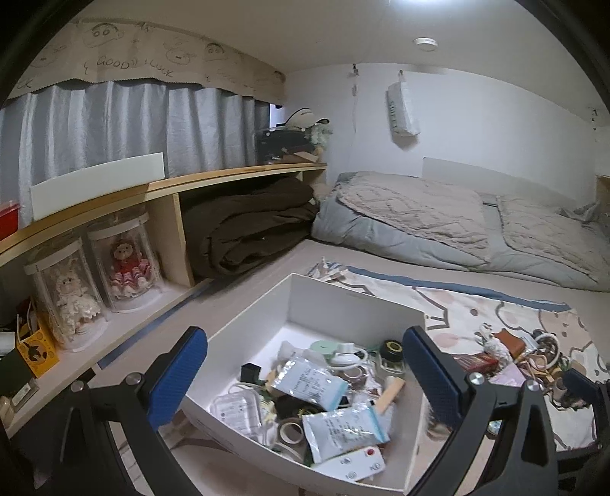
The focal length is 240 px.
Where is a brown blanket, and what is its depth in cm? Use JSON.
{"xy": [236, 233], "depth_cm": 56.5}
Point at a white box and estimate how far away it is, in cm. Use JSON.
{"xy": [304, 310], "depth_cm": 46.4}
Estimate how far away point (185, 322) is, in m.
0.479
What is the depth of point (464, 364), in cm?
31.5
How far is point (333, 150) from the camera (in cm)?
124.8
